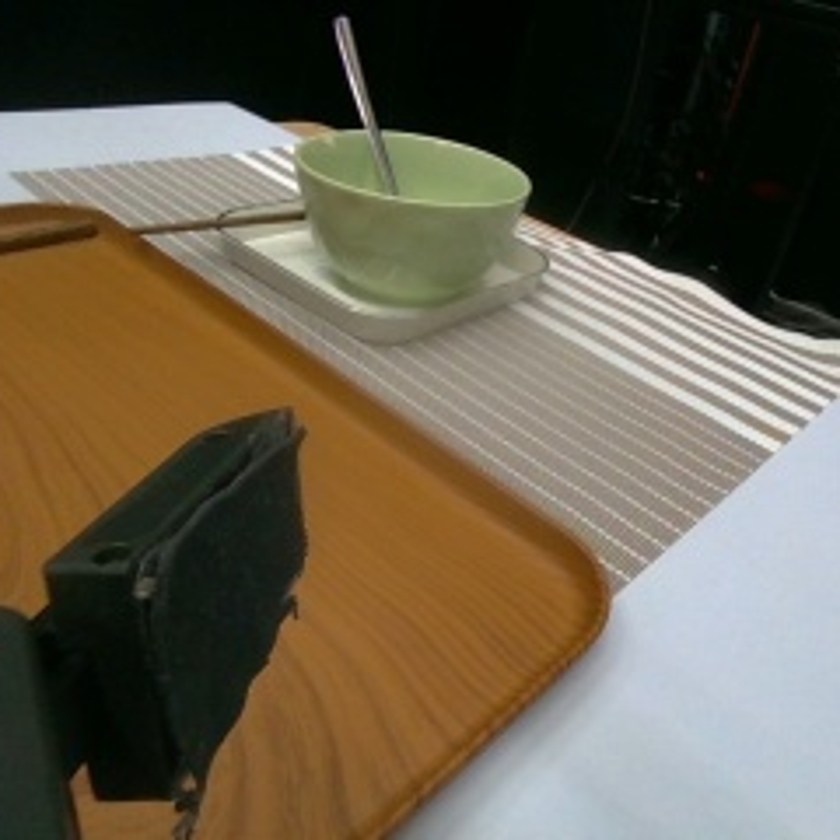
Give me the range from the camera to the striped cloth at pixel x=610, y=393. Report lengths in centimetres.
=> about 37.2 centimetres
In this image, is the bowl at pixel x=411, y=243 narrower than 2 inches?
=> no
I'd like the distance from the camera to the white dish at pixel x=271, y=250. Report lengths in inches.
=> about 17.1 inches
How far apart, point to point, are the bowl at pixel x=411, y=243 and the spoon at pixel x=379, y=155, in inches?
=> about 3.8 inches
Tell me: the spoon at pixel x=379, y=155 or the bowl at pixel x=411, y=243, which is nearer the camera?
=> the bowl
